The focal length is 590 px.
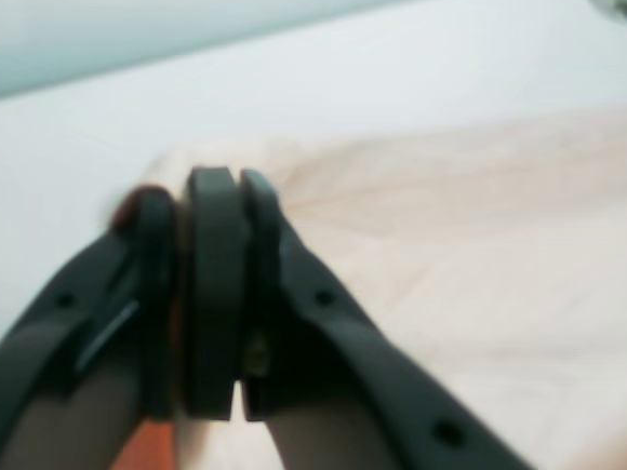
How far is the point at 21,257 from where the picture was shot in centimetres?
42.9

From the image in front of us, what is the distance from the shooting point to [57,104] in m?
0.51

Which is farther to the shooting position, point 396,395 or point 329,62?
point 329,62

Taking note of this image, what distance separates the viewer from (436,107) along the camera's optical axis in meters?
0.59

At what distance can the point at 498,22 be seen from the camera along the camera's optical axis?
26.63 inches

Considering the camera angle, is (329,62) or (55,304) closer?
(55,304)

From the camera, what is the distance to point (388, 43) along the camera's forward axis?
0.63 m

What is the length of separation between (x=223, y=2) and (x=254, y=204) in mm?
522

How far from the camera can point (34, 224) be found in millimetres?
446

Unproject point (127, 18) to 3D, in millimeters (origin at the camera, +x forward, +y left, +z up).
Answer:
(534, 176, 204)

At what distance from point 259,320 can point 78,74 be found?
0.53 metres

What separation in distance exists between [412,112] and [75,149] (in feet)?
1.03

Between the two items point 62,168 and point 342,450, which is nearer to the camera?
point 342,450

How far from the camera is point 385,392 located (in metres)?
0.07

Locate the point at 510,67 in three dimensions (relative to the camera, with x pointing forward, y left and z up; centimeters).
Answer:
(64.2, -19.4, 16.9)

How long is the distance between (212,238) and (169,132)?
0.45 metres

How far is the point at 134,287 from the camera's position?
0.09 m

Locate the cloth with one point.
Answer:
(560, 280)
